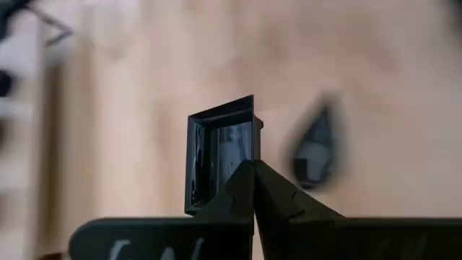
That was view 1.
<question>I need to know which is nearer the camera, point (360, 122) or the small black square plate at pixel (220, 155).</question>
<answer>The small black square plate at pixel (220, 155).</answer>
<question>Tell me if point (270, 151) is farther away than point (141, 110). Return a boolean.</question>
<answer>False</answer>
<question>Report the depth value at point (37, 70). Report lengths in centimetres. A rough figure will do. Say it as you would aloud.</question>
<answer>Thirty-eight centimetres.</answer>
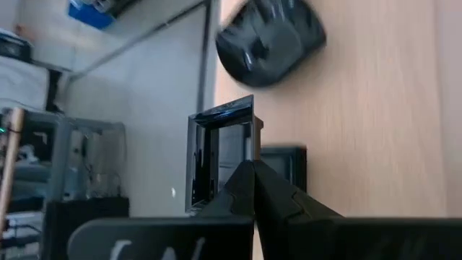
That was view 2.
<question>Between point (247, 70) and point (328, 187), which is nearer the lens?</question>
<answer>Point (328, 187).</answer>
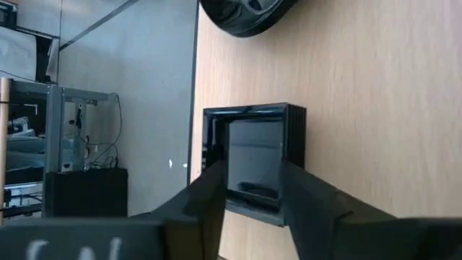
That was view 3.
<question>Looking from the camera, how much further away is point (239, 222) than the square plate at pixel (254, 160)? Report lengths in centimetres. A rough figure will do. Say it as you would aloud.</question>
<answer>Five centimetres.</answer>
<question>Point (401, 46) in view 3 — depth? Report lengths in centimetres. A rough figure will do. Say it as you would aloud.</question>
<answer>Twelve centimetres.</answer>
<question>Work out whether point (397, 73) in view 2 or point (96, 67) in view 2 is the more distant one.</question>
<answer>Point (96, 67) in view 2.</answer>
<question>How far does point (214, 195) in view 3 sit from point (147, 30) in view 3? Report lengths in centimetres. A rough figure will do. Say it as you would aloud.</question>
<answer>Two hundred thirty-seven centimetres.</answer>
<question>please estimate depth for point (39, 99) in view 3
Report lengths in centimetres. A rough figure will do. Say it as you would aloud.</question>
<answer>One hundred ninety-one centimetres.</answer>
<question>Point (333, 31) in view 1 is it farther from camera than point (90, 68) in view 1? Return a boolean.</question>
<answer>False</answer>
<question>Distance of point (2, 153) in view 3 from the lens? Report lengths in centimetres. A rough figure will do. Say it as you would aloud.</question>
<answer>One hundred sixty centimetres.</answer>
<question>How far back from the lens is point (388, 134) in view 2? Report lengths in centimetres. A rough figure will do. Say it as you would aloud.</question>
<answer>Fifteen centimetres.</answer>
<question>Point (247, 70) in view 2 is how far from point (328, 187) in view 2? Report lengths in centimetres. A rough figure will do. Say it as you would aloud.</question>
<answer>Twelve centimetres.</answer>
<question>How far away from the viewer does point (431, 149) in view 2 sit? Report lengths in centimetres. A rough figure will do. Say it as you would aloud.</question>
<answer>Fourteen centimetres.</answer>
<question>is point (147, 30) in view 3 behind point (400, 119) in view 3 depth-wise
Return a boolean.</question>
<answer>True</answer>
